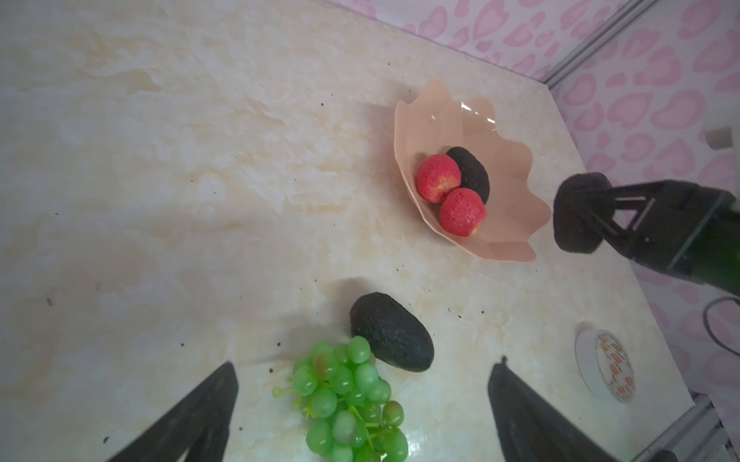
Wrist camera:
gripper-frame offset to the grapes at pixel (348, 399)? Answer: 0.3 inches to the left, then 4.2 inches down, then 2.4 inches forward
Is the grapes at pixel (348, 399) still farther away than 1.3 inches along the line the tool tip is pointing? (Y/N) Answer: Y
